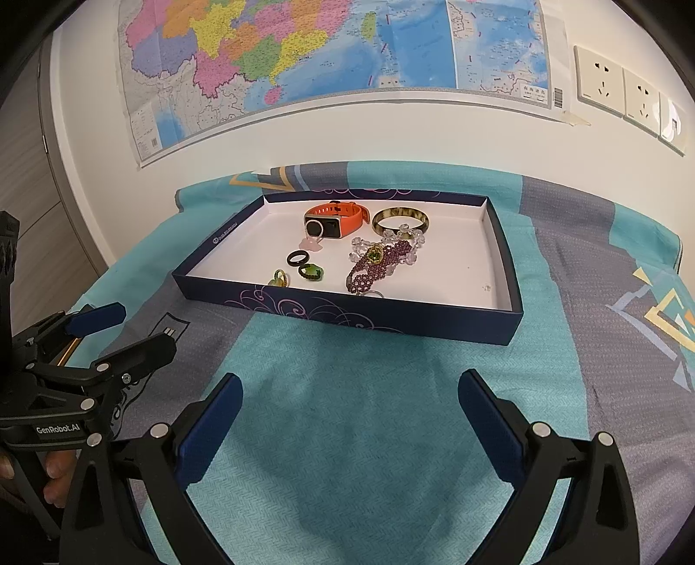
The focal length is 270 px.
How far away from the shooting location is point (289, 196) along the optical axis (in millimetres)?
336

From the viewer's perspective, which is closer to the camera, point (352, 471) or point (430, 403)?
point (352, 471)

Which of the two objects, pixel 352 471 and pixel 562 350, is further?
pixel 562 350

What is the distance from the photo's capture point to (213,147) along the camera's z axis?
421 millimetres

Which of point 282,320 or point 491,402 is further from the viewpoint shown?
point 282,320

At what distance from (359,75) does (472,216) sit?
0.817 ft

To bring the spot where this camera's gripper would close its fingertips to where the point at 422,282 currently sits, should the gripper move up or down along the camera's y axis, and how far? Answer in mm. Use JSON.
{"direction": "up", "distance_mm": 51}

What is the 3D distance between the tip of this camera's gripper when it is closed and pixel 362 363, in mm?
36

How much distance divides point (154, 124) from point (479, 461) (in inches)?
31.31

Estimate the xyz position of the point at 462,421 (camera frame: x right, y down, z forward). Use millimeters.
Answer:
(62, 66, 126)

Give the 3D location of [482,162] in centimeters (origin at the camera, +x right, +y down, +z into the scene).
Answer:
(18.5, -19.2, 30.0)

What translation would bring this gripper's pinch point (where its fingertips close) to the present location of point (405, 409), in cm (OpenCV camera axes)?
(3.0, 2.4, 0.8)

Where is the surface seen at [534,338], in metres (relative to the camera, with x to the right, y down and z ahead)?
(0.131, 0.027, 0.154)

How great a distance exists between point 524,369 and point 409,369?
0.076 meters

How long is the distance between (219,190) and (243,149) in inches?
3.89

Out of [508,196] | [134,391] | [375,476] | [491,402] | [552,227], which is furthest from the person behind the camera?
[508,196]

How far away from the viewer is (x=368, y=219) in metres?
0.284

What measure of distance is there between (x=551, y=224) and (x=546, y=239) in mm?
75

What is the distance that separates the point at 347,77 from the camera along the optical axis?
0.907 feet

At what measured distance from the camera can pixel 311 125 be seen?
1.135ft

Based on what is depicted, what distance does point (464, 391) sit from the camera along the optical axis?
10.0 centimetres

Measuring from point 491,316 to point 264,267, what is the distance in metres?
0.208

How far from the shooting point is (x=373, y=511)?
98 mm

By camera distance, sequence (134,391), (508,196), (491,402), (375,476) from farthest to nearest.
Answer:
(508,196) > (134,391) > (375,476) > (491,402)

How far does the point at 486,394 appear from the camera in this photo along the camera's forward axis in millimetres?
82

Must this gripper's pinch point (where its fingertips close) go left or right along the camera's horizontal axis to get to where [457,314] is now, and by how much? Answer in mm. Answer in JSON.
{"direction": "right", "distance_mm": 63}

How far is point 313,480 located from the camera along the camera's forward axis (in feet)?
0.373
